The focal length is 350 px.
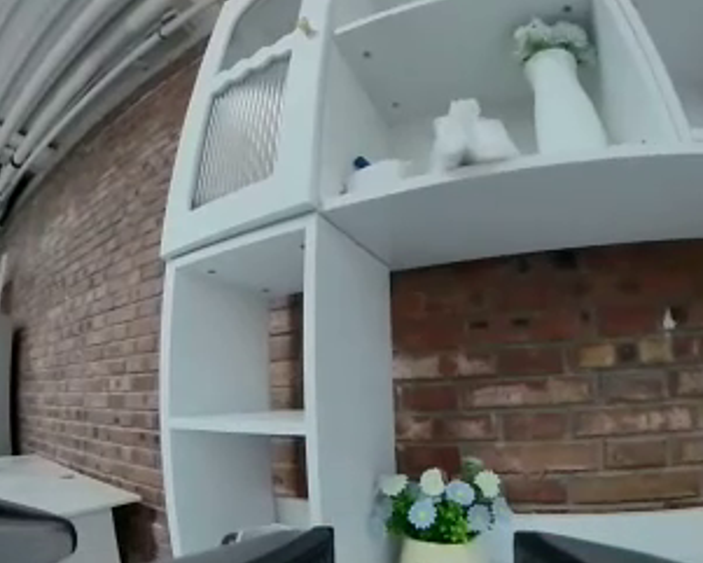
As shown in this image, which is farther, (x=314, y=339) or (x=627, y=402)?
(x=627, y=402)

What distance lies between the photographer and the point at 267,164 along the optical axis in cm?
48.7

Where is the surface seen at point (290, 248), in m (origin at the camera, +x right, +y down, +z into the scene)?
(-0.082, -0.045, 0.496)

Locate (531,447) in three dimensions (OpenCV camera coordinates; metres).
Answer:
(0.299, 0.274, 0.496)

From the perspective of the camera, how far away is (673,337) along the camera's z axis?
1.417ft

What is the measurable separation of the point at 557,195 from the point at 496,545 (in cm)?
50.3

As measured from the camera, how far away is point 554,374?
1.681 feet

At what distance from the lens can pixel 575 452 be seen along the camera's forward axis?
459 mm

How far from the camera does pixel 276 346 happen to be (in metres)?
0.80

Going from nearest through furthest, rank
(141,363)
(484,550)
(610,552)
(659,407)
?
(610,552)
(484,550)
(659,407)
(141,363)

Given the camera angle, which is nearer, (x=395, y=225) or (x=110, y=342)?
(x=395, y=225)

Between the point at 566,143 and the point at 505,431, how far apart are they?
0.46 meters

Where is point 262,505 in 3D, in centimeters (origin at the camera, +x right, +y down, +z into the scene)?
(-18.3, 40.7, 58.0)

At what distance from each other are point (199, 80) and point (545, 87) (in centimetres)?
60.5

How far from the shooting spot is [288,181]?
446 millimetres

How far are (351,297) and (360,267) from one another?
0.06 m

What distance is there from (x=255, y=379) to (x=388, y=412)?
27.3 centimetres

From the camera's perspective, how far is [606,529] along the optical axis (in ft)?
1.10

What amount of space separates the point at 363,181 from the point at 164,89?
148.5cm

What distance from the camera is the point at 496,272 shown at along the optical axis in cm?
60.8

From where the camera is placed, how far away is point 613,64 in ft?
1.21

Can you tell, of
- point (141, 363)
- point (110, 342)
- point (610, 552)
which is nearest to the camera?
point (610, 552)

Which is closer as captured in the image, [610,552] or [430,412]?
[610,552]
